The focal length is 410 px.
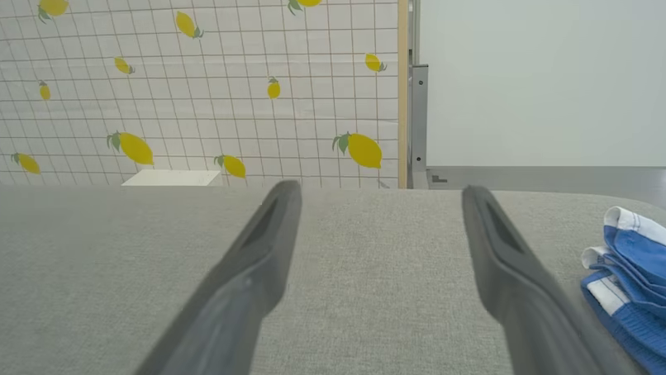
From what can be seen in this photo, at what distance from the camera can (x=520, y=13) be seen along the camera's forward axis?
95.1 cm

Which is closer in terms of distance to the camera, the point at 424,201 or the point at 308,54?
the point at 424,201

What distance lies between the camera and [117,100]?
1040 millimetres

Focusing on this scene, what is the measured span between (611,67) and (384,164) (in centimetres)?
63.9

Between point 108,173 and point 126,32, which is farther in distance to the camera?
point 108,173

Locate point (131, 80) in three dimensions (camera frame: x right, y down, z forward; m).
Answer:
(-0.485, -0.260, 1.007)

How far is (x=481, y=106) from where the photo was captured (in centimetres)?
107.9

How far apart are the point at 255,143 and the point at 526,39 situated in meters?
0.733

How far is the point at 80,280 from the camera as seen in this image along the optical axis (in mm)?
353

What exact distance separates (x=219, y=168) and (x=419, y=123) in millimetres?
545

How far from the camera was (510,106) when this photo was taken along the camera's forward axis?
106.4cm

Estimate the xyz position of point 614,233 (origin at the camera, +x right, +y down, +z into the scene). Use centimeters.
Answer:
(20.6, 3.4, 28.6)

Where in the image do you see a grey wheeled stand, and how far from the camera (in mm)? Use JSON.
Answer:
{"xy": [632, 10], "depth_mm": 898}

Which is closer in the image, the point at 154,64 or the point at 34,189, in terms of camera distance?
the point at 34,189

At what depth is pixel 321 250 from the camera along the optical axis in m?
0.366

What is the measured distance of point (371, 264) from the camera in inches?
13.51

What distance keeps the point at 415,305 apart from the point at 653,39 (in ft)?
3.484

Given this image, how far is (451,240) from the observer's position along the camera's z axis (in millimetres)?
368
